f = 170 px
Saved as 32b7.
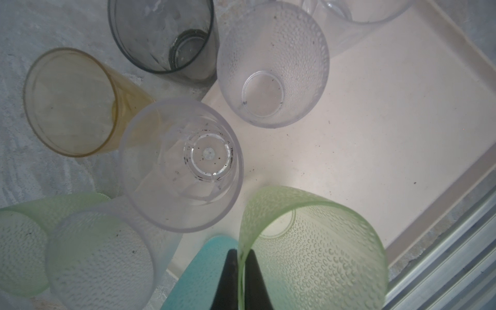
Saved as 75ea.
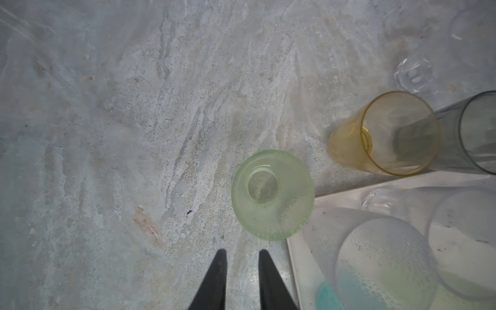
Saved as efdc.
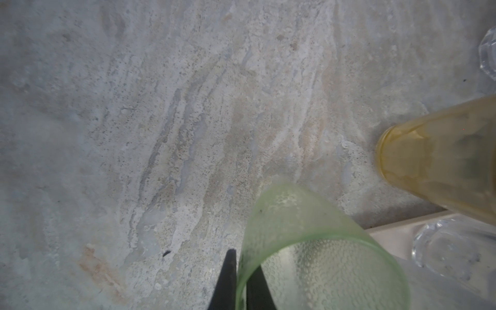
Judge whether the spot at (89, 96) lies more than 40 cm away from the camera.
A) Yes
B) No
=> B) No
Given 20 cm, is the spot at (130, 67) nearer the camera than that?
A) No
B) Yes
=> B) Yes
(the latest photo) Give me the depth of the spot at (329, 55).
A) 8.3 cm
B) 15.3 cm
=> B) 15.3 cm
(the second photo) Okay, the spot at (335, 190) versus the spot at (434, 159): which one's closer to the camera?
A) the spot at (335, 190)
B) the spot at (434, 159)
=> B) the spot at (434, 159)
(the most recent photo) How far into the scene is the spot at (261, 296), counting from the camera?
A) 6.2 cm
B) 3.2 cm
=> A) 6.2 cm
